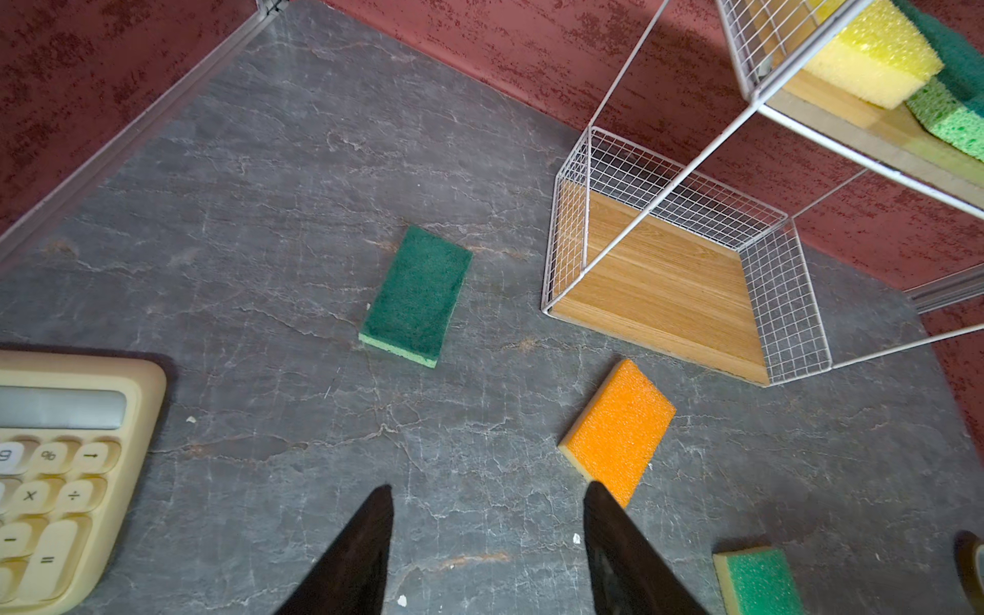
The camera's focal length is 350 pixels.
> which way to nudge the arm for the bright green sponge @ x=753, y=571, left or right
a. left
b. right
b. right
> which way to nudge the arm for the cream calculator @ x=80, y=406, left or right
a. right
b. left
b. left
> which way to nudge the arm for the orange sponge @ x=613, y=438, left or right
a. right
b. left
a. right
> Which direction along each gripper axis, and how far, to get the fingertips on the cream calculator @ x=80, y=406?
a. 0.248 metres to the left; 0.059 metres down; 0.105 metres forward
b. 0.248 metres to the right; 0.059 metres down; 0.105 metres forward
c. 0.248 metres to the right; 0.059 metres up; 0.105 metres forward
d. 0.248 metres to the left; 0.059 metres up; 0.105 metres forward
a. 0.248 metres to the left; 0.059 metres down; 0.105 metres forward
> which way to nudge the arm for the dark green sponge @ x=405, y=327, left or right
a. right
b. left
b. left
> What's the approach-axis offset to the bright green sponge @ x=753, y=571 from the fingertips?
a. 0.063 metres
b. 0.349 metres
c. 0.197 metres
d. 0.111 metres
d. 0.111 metres
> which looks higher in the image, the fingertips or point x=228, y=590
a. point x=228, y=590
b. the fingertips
b. the fingertips
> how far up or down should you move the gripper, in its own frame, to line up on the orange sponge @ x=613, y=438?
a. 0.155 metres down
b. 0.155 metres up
a. 0.155 metres down
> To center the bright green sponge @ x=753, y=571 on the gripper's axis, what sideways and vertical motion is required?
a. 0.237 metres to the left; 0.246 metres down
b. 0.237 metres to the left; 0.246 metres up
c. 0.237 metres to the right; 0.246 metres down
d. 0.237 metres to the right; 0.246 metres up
c. 0.237 metres to the right; 0.246 metres down
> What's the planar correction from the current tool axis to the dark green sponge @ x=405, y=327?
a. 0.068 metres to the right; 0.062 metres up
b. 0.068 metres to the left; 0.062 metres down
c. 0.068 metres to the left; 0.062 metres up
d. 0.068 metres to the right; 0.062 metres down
b. 0.068 metres to the left; 0.062 metres down
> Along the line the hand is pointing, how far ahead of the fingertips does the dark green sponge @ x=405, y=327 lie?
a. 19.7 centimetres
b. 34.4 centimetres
a. 19.7 centimetres
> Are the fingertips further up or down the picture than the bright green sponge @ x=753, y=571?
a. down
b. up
b. up
